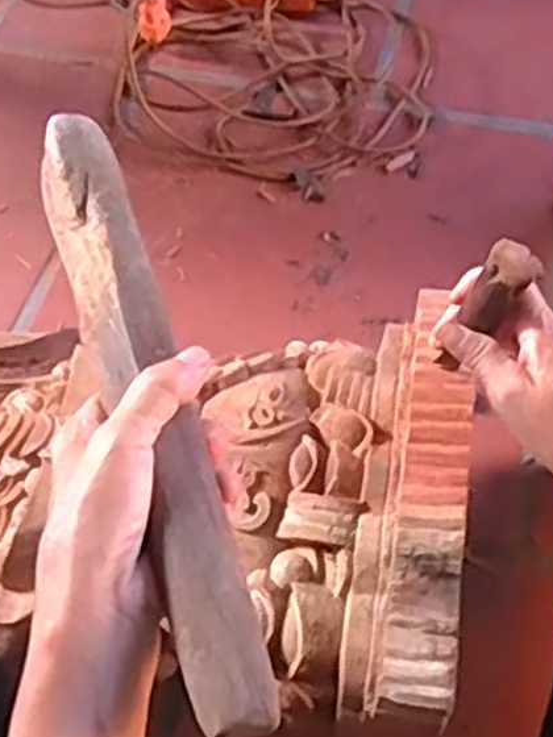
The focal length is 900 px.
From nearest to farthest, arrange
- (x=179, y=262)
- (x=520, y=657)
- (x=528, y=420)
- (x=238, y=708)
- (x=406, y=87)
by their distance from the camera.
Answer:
1. (x=238, y=708)
2. (x=528, y=420)
3. (x=520, y=657)
4. (x=179, y=262)
5. (x=406, y=87)

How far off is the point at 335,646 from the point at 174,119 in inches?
26.70

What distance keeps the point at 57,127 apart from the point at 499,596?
0.504 meters

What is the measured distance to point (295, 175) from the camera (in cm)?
99.1

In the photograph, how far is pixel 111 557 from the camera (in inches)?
13.60

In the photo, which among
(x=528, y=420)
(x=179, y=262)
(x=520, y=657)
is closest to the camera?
(x=528, y=420)

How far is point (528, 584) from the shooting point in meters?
0.744

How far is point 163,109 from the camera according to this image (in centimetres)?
102.8

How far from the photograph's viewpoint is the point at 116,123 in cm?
103.1

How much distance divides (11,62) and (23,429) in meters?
0.639

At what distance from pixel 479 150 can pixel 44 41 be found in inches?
22.23

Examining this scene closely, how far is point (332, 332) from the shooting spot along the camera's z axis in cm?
90.3

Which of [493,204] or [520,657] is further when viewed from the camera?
[493,204]

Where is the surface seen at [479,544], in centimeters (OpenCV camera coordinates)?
(17.7, 15.3, 78.6)

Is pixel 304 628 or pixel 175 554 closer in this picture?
pixel 175 554

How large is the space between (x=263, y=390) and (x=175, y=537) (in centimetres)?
27.8

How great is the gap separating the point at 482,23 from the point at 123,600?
100.7cm

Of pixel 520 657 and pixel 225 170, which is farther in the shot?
pixel 225 170

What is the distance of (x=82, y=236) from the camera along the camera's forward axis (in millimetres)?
455

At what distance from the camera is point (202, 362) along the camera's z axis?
395 millimetres

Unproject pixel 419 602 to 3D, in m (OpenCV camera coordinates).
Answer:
(0.085, 0.140, 0.540)

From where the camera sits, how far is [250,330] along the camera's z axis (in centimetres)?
91.3

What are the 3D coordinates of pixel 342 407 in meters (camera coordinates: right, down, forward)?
(0.045, 0.027, 0.616)
